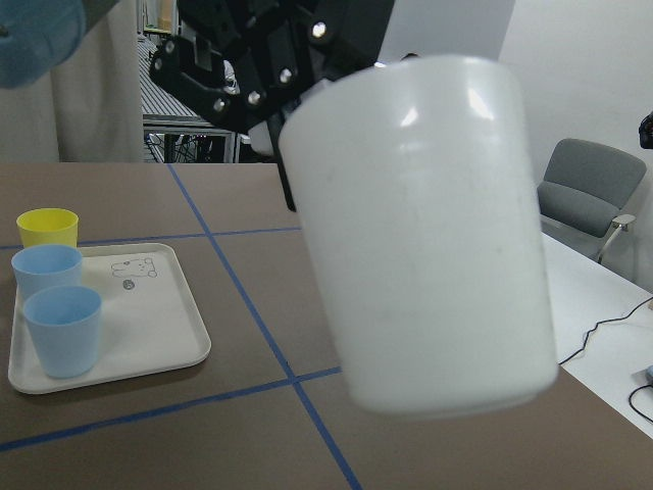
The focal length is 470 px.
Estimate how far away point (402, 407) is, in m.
0.196
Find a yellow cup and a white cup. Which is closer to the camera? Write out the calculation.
Yellow cup: at (48, 225), depth ≈ 68.9 cm
White cup: at (406, 160), depth ≈ 18.4 cm
Compare the depths: 18.4 < 68.9
Closer: white cup
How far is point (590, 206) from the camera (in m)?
2.396
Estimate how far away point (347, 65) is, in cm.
21.0
